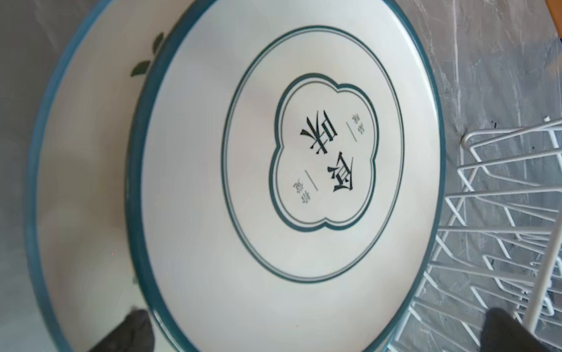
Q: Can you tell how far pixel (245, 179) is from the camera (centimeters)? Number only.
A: 15
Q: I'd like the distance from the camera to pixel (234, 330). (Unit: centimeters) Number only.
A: 15
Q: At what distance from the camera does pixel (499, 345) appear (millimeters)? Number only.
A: 88
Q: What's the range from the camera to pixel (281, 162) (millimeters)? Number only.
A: 156
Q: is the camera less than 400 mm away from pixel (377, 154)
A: Yep
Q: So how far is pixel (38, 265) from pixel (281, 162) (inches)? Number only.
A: 3
